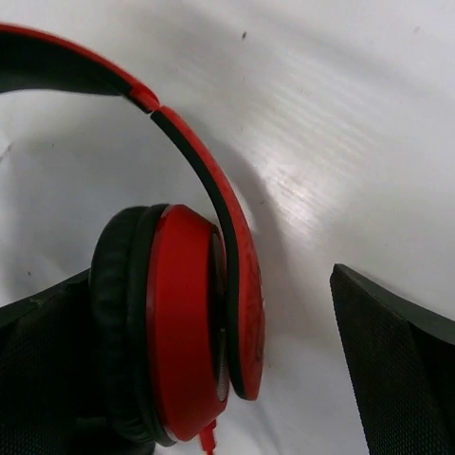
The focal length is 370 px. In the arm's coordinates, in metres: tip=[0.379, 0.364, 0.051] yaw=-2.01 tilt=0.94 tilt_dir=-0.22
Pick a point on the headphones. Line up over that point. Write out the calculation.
Headphones: at (175, 302)
Spot straight below the gripper: (221, 272)
Error right in the picture ≈ 0.000 m
Error up in the picture ≈ -0.005 m
Picture right, in the arm's axes = (cos(yaw), sin(yaw)) = (cos(-2.01), sin(-2.01)) = (-0.425, -0.905)
Picture up, in the arm's axes = (-sin(yaw), cos(yaw)) = (0.905, -0.425)
Move = error right × picture right + error up × picture up = 0.000 × (-0.425, -0.905) + (-0.005) × (0.905, -0.425) = (-0.005, 0.002) m
New position = tip + move = (0.379, 0.364) + (-0.005, 0.002) = (0.374, 0.366) m
Distance to move = √((-0.005)² + 0.002²) = 0.005 m
Already lined up (within 0.02 m)? 0.005 < 0.02, so yes
